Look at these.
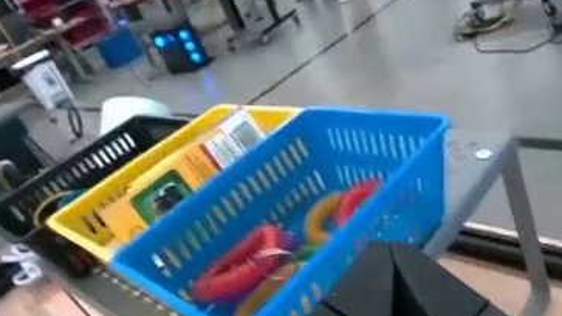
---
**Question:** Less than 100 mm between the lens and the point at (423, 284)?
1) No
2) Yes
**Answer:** 2)

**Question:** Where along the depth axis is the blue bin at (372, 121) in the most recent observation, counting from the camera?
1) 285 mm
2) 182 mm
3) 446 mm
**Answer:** 1)

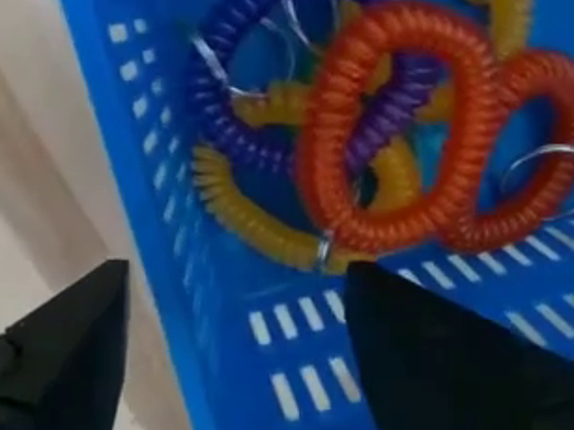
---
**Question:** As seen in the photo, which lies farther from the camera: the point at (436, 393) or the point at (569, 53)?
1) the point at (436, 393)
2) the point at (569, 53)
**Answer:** 2)

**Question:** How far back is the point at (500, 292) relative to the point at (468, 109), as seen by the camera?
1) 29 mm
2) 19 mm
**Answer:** 1)

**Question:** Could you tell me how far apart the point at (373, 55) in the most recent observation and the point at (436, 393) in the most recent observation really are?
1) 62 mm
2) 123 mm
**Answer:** 1)

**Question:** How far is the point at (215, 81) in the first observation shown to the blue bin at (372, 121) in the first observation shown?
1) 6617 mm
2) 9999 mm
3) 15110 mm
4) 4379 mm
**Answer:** 4)

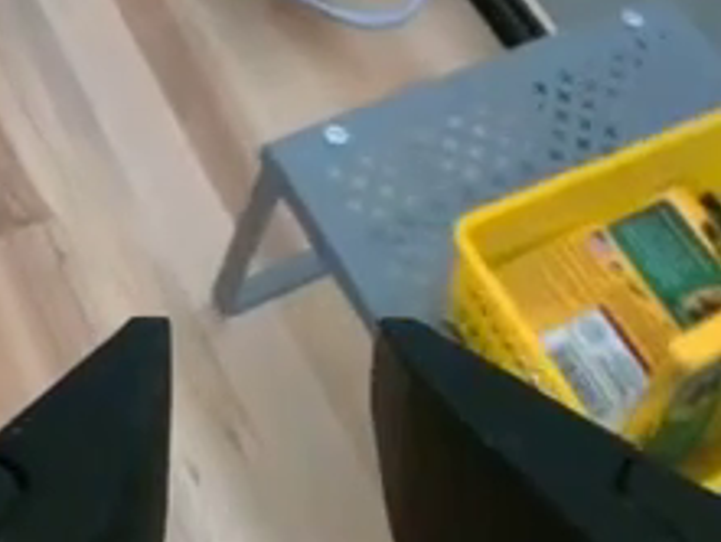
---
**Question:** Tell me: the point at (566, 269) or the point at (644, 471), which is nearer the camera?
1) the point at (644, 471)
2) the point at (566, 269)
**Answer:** 1)

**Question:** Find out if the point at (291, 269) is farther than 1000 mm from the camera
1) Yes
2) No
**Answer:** 2)

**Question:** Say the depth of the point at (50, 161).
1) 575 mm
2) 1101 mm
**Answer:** 1)

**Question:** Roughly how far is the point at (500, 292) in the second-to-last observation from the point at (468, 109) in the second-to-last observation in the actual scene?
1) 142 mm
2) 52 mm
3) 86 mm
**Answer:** 2)

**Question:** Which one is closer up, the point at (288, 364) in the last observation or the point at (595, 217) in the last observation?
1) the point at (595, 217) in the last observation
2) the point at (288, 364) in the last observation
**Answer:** 1)

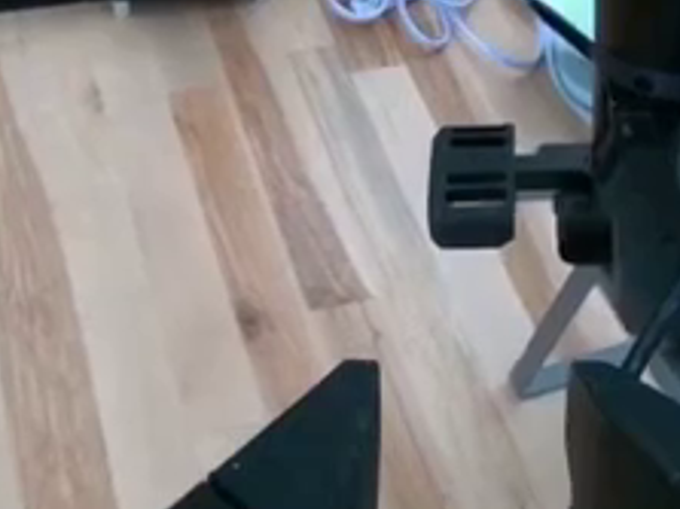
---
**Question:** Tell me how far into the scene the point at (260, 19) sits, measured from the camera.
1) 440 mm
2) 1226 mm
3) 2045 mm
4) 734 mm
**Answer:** 4)

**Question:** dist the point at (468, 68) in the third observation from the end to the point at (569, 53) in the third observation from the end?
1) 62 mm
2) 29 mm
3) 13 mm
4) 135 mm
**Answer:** 1)

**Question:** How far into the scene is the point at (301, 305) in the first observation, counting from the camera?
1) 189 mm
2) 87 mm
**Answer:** 1)

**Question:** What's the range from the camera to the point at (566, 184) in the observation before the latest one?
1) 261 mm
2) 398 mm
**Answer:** 2)

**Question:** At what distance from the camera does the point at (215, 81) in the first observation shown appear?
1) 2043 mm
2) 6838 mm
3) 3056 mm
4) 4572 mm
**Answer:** 4)

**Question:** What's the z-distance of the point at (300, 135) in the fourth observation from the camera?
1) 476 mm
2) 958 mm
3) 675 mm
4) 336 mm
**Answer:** 3)

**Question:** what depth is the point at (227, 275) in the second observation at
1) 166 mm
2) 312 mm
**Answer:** 1)

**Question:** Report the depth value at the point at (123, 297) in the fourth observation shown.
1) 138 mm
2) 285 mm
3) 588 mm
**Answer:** 3)

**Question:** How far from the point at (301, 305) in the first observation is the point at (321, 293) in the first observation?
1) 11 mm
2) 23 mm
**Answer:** 1)

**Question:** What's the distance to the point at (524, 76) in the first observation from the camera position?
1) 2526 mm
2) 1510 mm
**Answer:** 1)

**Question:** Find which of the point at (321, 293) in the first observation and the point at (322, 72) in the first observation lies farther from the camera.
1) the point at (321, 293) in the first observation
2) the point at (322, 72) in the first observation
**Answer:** 2)

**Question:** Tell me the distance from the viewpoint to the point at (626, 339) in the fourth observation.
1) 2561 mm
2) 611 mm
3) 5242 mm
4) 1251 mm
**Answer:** 2)

